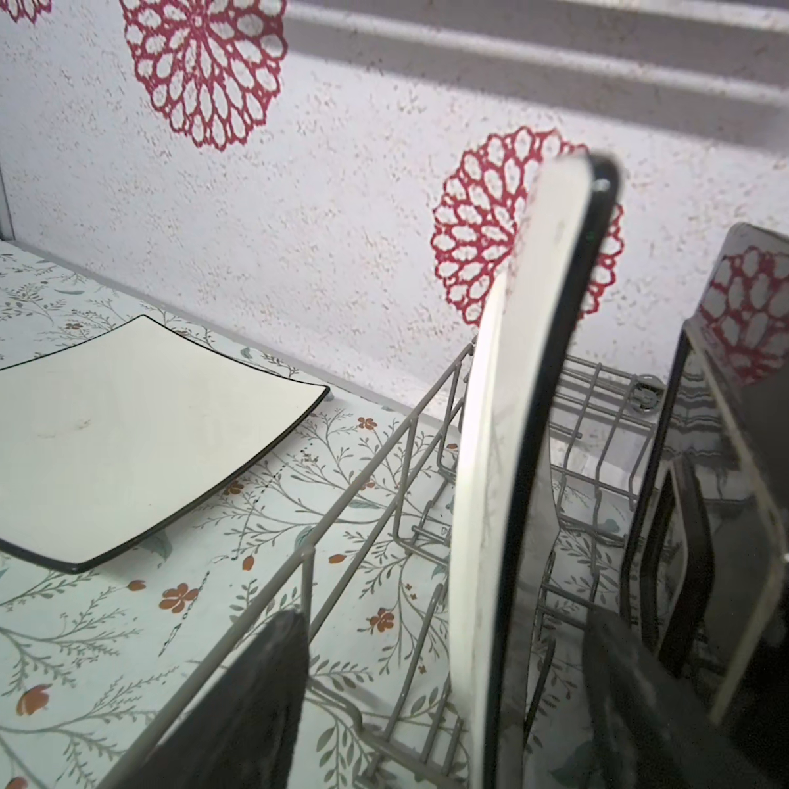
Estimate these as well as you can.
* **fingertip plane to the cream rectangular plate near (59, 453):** 18.4 cm
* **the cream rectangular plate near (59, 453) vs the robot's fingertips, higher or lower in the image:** higher
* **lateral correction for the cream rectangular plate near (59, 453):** left
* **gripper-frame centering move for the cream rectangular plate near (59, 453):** 25.5 cm left; 8.4 cm down
